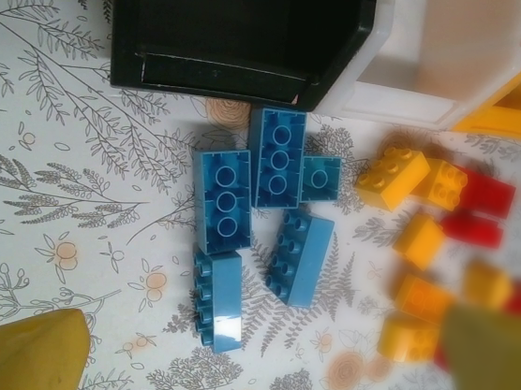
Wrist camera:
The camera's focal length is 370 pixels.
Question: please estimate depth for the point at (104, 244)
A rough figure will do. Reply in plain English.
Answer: Judging by eye, the point at (104, 244) is 223 millimetres from the camera.

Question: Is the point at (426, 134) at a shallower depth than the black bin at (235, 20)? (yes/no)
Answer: No.

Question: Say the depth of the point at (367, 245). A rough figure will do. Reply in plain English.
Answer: The camera sees the point at (367, 245) at a depth of 309 millimetres.

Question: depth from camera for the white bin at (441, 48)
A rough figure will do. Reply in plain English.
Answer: From the viewpoint of this photo, the white bin at (441, 48) is 274 millimetres away.

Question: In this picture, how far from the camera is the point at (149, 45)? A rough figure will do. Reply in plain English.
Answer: The point at (149, 45) lies at roughly 172 millimetres from the camera.

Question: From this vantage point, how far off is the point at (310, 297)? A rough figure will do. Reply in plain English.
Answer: The camera's distance to the point at (310, 297) comes out to 254 millimetres.

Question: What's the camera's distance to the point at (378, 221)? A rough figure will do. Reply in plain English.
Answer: Measured from the camera, the point at (378, 221) is 309 millimetres away.

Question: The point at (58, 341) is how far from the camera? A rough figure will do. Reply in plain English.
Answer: Looking through the camera, the point at (58, 341) is about 82 millimetres away.

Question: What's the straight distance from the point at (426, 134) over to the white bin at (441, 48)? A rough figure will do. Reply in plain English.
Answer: As the crow flies, the point at (426, 134) to the white bin at (441, 48) is 71 millimetres.

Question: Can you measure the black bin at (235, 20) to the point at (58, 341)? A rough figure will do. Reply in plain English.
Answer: The estimated distance from the point at (58, 341) to the black bin at (235, 20) is 207 millimetres.

